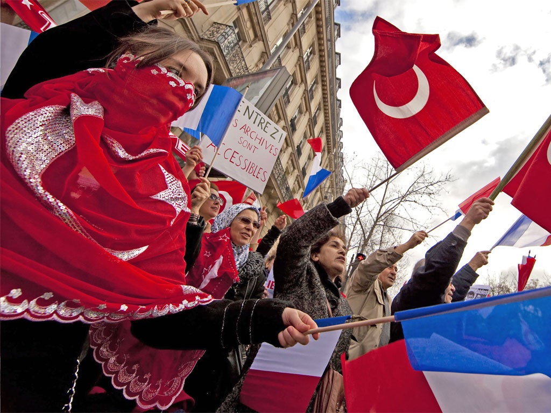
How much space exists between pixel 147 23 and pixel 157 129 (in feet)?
2.06

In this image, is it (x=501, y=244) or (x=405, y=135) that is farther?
(x=501, y=244)

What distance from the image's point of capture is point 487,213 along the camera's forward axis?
8.29ft

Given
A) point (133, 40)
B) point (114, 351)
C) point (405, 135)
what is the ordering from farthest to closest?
point (405, 135) → point (133, 40) → point (114, 351)

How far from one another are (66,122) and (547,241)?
527 cm

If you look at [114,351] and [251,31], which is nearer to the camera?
[114,351]

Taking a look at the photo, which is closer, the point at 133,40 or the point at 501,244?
the point at 133,40

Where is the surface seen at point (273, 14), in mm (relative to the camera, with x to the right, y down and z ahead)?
(-106, -8417, 15031)

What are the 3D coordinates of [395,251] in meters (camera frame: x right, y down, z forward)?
(1.26, 0.48, 3.63)

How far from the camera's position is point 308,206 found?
29078 millimetres

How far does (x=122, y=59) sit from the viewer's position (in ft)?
4.63

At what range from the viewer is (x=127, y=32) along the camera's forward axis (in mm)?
1583

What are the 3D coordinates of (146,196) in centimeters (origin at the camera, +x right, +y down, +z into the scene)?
(-47, -4, 126)

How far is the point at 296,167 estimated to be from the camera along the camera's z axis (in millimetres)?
21688

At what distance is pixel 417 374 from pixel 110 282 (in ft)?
4.15

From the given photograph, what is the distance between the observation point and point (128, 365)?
129 cm

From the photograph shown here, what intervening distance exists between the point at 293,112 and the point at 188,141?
1039 centimetres

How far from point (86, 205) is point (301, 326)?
2.55 ft

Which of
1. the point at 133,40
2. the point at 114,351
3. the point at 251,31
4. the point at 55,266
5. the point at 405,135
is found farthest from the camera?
the point at 251,31

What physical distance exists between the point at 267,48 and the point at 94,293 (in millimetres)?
14736

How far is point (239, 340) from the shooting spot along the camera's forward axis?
1.11 metres

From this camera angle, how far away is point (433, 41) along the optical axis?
3.02 meters

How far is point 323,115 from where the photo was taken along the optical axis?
25922mm
